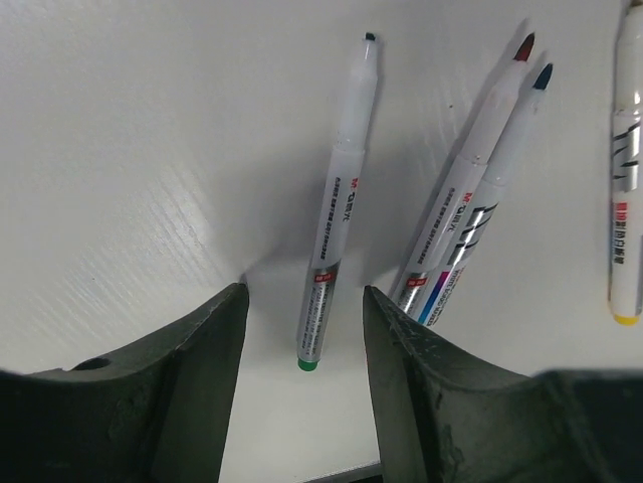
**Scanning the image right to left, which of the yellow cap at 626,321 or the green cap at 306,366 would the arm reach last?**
The green cap

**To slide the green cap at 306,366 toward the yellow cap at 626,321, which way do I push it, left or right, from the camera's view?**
Right

